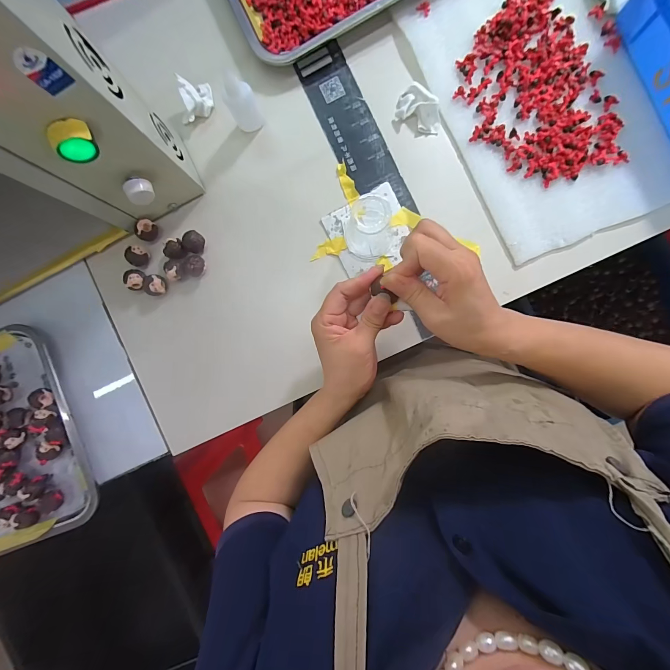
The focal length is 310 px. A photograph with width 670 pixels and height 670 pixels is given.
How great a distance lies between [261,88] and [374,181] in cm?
18.3

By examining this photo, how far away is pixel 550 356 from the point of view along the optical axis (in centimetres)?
26.2

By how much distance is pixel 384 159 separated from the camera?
36.6cm

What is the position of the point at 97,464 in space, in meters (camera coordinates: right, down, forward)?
(-0.292, 0.160, 0.382)

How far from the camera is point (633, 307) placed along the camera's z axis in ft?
2.91

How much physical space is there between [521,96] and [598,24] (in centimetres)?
10.9

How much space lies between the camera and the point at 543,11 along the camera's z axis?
33.8cm

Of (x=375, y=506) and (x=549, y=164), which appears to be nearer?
(x=375, y=506)

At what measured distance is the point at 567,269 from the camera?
0.35 metres

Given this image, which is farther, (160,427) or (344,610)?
(160,427)

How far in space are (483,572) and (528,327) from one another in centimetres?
18.2

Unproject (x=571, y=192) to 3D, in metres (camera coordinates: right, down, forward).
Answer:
(0.262, -0.158, 0.343)

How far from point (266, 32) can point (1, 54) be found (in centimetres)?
29.1

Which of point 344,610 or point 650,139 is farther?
point 650,139

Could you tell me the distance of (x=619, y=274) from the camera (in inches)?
34.53

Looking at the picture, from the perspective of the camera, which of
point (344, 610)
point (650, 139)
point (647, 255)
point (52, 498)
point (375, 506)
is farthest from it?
point (647, 255)

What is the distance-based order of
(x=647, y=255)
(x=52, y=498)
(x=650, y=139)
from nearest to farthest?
1. (x=650, y=139)
2. (x=52, y=498)
3. (x=647, y=255)

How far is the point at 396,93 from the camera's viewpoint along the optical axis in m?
0.36

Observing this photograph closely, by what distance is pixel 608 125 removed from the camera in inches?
13.07

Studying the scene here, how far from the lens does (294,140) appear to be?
0.38 metres

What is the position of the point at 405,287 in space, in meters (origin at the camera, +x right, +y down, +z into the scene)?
(0.058, -0.039, 0.252)

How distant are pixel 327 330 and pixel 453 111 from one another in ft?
0.97

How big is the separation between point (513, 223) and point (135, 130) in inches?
15.35
